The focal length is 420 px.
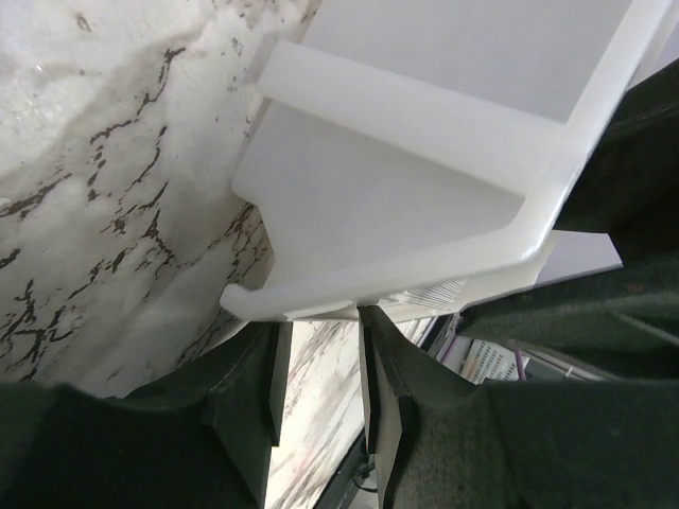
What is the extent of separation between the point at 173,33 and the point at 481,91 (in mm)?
64

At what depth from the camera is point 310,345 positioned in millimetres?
206

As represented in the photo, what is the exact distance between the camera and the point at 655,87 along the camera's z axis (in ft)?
0.369

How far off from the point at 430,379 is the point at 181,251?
0.072 m

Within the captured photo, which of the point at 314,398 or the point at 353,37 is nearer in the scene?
the point at 353,37

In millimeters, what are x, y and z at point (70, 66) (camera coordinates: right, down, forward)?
(-48, -34, 72)

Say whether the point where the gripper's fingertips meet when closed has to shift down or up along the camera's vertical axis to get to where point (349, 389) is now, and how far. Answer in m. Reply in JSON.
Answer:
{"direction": "down", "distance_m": 0.074}

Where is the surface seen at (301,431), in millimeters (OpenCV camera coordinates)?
(-24, 102, 246)

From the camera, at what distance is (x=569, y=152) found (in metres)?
0.074

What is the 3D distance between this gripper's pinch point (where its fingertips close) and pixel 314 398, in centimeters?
11.2

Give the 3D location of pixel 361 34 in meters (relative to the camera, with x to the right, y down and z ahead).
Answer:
(0.005, -0.057, 0.105)

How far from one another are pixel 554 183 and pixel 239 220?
0.086 metres

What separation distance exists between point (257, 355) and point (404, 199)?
52 millimetres

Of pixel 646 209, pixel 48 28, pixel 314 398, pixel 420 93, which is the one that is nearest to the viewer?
pixel 48 28

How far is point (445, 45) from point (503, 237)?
4.7 cm

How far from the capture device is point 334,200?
9.8cm

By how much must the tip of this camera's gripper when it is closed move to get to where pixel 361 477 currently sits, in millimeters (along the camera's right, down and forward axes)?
(26, 217, 297)

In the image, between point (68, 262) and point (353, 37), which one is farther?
point (353, 37)

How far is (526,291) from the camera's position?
0.104m

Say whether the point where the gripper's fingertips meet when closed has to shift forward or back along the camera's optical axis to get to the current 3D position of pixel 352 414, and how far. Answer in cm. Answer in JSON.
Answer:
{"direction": "forward", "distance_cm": 18.0}

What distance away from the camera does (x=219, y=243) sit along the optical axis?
0.122m

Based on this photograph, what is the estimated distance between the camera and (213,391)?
0.236 ft

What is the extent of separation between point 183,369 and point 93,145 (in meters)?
0.048

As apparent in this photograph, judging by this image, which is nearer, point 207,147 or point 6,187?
point 6,187

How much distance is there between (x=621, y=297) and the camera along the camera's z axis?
9.5 centimetres

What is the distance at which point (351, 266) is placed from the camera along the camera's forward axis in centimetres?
9.1

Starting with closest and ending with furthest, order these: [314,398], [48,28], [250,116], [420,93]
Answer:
[48,28], [420,93], [250,116], [314,398]
